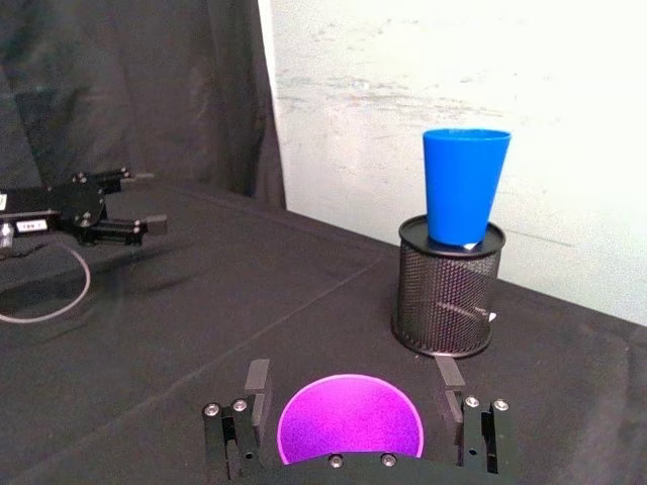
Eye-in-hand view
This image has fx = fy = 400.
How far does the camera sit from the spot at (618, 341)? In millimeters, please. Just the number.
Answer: 346
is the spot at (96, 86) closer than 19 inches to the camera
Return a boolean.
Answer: False
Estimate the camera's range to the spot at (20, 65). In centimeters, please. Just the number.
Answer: 69.7
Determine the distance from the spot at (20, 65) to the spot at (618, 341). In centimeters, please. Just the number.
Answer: 95.5
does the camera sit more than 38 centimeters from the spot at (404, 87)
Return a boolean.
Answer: True
